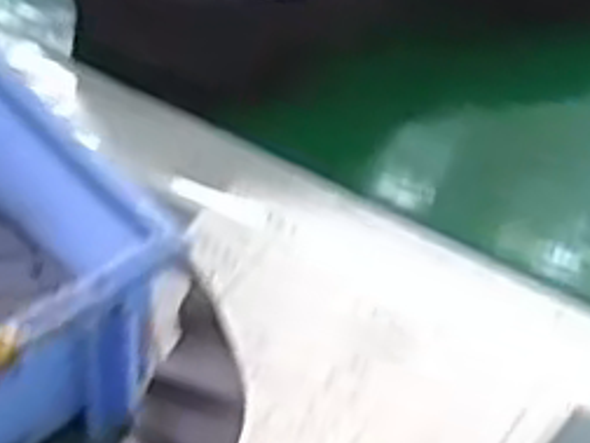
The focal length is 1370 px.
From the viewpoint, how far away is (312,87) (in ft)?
1.846

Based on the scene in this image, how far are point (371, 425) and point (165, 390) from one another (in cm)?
7.1

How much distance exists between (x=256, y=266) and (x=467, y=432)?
0.320ft

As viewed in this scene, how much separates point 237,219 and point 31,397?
0.130 metres

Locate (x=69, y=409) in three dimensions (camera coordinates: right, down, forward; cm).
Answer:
(-7.3, 6.1, 44.0)

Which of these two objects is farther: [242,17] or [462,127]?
[462,127]

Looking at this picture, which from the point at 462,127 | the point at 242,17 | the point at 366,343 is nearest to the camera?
the point at 366,343

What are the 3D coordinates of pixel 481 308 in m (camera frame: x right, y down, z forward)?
(0.067, 0.032, 0.506)

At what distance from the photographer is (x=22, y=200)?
490 mm

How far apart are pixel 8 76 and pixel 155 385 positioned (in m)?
0.113

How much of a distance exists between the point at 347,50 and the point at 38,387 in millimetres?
215

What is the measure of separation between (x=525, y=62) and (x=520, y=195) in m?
0.063

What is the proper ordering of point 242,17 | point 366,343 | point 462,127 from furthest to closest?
point 462,127 > point 242,17 > point 366,343

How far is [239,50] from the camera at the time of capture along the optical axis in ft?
1.795

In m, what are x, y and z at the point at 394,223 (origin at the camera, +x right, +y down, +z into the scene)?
(0.038, 0.001, 0.534)

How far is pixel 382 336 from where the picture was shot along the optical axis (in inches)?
19.37

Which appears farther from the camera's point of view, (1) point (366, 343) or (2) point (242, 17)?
(2) point (242, 17)

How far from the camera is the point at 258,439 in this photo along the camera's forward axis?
447 mm

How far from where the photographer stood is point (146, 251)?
40.7 cm

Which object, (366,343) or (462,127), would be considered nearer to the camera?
(366,343)

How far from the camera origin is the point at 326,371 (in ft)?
1.561

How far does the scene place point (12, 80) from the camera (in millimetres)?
449

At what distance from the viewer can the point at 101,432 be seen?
442mm
